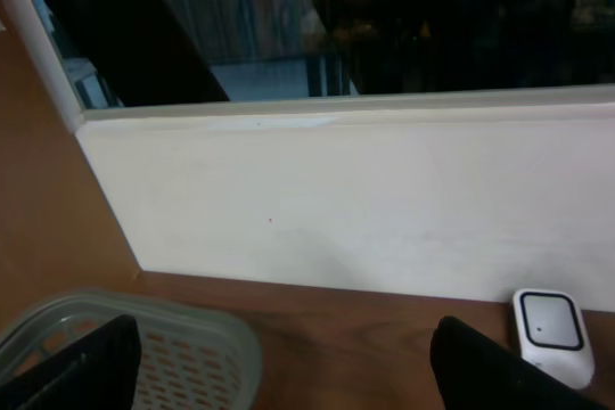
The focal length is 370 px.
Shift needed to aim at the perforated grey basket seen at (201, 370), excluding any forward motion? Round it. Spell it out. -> left: nine centimetres / down: twenty-nine centimetres
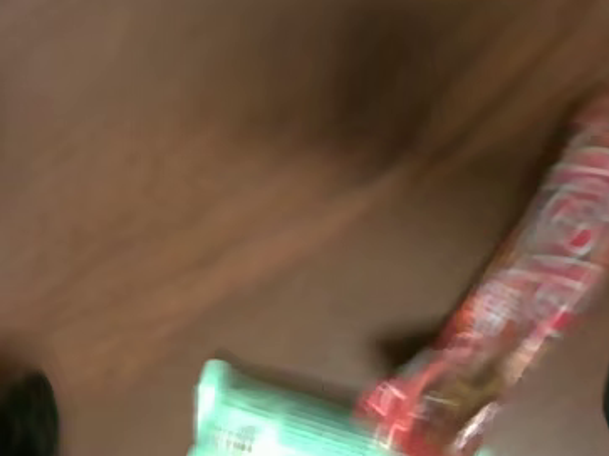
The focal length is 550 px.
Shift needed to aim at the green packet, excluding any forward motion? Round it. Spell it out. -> left: one centimetre / down: thirteen centimetres
